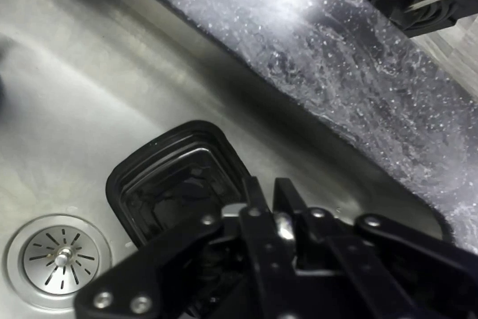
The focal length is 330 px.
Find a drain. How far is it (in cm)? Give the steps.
Pixel: (60, 253)
Edges: (23, 260), (98, 260)
Size in pixels = 98 - 23 = 75 px
Physical size ~ 8.5 cm
Distance from the camera = focal length * physical size / size in pixels = 330 * 8.5 / 75 = 37.4 cm
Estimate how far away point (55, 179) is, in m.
0.374
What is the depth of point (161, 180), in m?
0.352
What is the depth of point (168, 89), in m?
0.371
